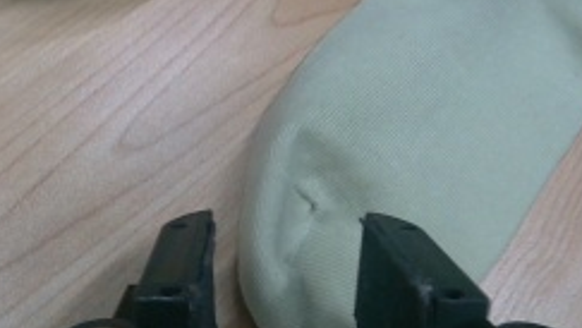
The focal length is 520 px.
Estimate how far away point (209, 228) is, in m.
0.093
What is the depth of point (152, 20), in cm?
14.0
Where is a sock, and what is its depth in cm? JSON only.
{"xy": [425, 118], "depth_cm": 13.7}
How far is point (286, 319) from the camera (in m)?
0.107
